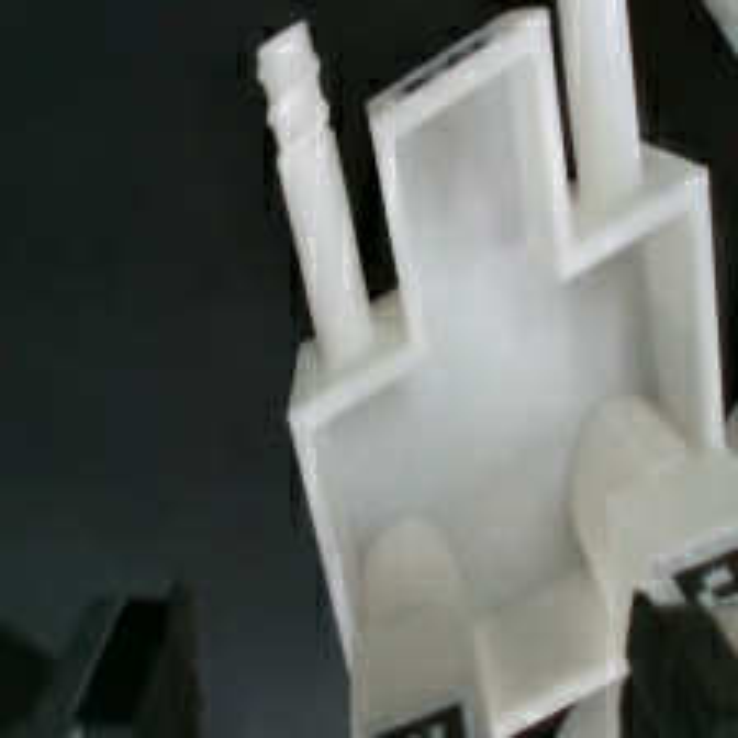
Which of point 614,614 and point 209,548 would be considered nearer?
point 614,614

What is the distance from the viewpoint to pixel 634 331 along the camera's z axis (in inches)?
6.05

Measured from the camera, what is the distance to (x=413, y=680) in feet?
0.40

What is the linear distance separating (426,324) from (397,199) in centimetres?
4.0

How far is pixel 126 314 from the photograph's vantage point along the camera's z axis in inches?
5.83

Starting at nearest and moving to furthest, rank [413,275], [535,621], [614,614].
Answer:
[413,275] → [614,614] → [535,621]

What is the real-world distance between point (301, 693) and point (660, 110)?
5.83 inches

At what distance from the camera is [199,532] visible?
6.37 inches

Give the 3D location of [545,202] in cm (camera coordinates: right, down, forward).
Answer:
(4.1, -2.2, 12.4)

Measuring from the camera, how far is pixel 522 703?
5.69 inches

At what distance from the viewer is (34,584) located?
16.3cm

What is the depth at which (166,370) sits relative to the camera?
152mm

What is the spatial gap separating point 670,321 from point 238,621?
138mm

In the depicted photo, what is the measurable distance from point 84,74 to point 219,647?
103 millimetres

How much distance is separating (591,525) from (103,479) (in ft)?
0.47

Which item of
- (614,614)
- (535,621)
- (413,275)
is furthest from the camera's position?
(535,621)

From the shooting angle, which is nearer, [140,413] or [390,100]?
[390,100]

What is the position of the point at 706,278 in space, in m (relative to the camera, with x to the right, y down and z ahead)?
(0.080, -0.012, 0.126)

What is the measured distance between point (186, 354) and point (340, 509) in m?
0.05

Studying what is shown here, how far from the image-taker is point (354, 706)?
0.407 feet

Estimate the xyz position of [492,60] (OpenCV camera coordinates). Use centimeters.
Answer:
(2.5, -3.6, 11.1)

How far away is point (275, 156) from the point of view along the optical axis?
0.464 feet
